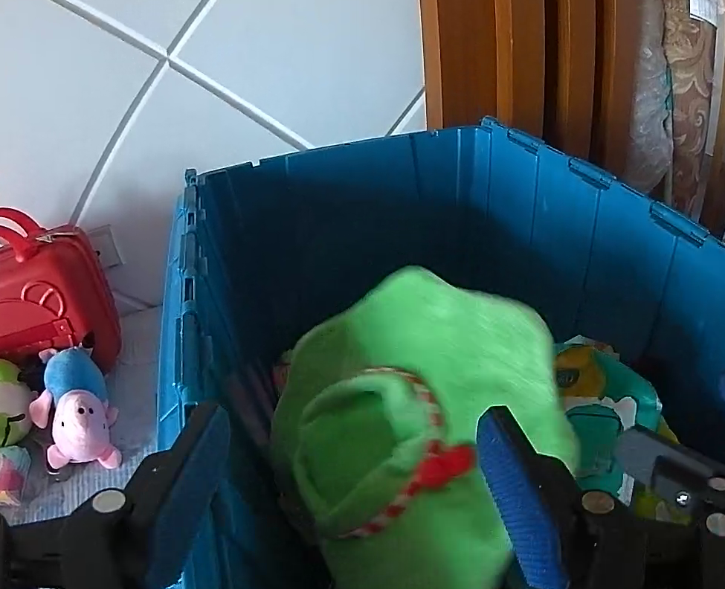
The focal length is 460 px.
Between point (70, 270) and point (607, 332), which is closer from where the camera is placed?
point (607, 332)

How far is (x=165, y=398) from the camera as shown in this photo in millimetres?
212

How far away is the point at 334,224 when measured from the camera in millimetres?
569

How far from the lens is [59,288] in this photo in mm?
525

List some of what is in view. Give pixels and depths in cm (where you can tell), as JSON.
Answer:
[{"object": "red toy suitcase", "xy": [26, 295], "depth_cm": 50.8}, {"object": "blurred green plush slipper", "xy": [425, 385]}, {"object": "blue bin", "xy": [500, 236], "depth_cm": 56.9}]

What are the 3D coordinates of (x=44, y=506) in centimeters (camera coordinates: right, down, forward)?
(-40.9, 27.7, 43.6)

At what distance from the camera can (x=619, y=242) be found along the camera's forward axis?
372 mm

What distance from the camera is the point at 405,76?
0.769m

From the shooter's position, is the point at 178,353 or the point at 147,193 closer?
the point at 178,353

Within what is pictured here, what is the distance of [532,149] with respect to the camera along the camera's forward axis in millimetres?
474

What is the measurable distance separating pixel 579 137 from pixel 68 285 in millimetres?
931

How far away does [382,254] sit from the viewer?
23.93 inches

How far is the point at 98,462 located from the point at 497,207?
2.043 feet

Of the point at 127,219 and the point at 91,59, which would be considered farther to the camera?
the point at 127,219

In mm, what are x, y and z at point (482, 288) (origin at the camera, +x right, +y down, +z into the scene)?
(171, -9, 633)

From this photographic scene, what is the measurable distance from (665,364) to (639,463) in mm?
267

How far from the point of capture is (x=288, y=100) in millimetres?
716

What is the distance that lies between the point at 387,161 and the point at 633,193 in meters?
0.303
